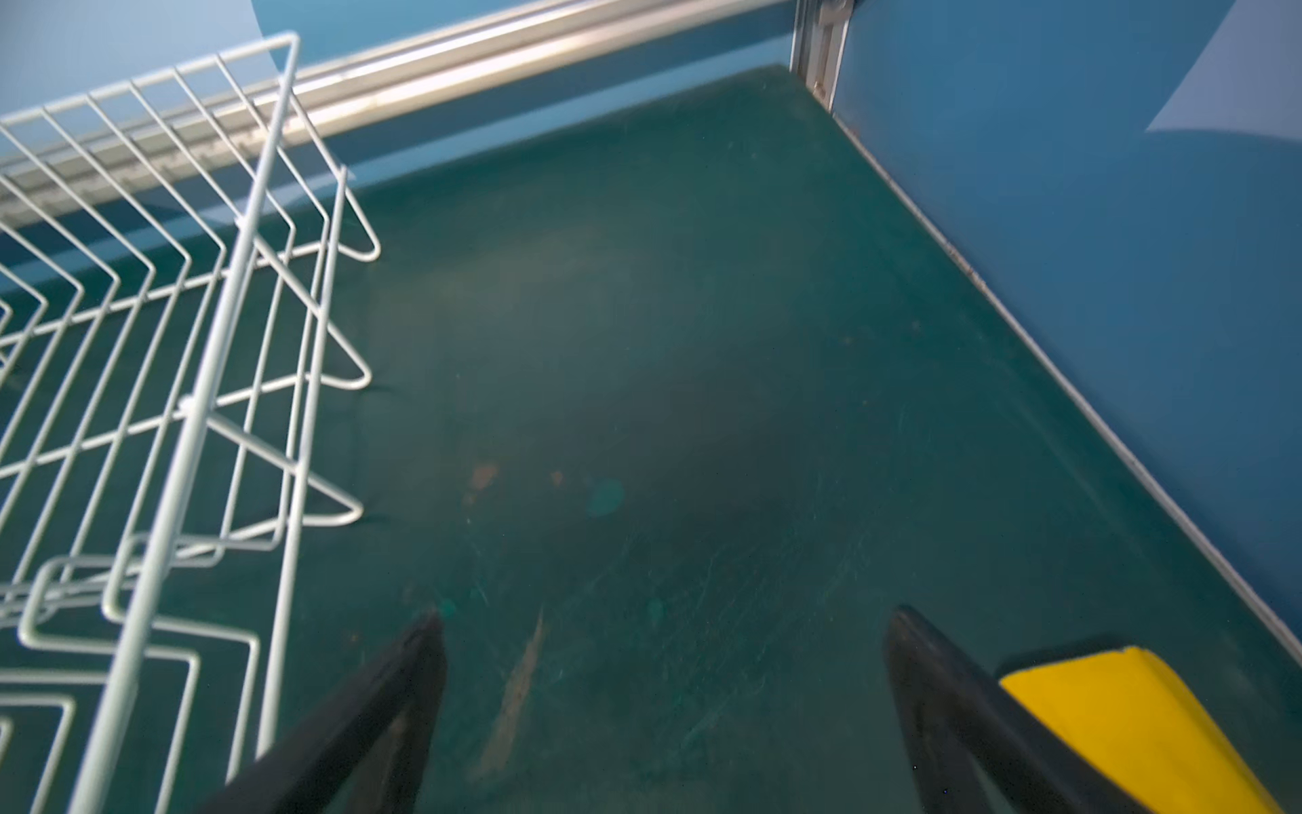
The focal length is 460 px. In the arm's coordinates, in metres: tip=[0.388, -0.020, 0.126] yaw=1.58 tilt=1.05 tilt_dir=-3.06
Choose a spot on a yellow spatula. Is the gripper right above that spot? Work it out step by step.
Yellow spatula: at (1128, 720)
Going straight down, the gripper lands at: (681, 659)
Error right in the picture: about 0.154 m
Error up in the picture: about -0.019 m
Picture right, in the arm's axes = (cos(yaw), sin(yaw)) = (cos(1.58), sin(1.58)) = (-0.009, 1.000)
Picture up, in the arm's axes = (-sin(yaw), cos(yaw)) = (-1.000, -0.009)
Move = error right * picture right + error up * picture up = 0.154 * (-0.009, 1.000) + (-0.019) * (-1.000, -0.009) = (0.018, 0.154) m
Target = tip + move = (0.388, -0.020) + (0.018, 0.154) = (0.406, 0.134) m
Distance to move = sqrt(0.018^2 + 0.154^2) = 0.155 m
Lined up (within 0.02 m)? 0.155 >= 0.02, so no
